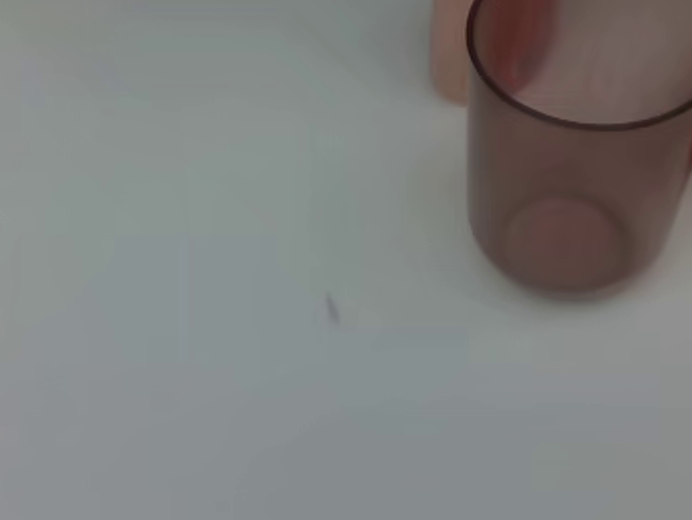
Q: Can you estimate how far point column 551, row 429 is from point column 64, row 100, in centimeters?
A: Roughly 21.6 centimeters
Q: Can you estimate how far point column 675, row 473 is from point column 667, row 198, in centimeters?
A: Roughly 8.2 centimeters
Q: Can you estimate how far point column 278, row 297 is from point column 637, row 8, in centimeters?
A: Roughly 14.6 centimeters
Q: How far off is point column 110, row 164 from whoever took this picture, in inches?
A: Roughly 17.3 inches
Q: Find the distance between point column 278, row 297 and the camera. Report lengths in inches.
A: Roughly 16.1 inches
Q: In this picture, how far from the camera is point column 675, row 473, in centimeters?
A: Roughly 37.4 centimeters
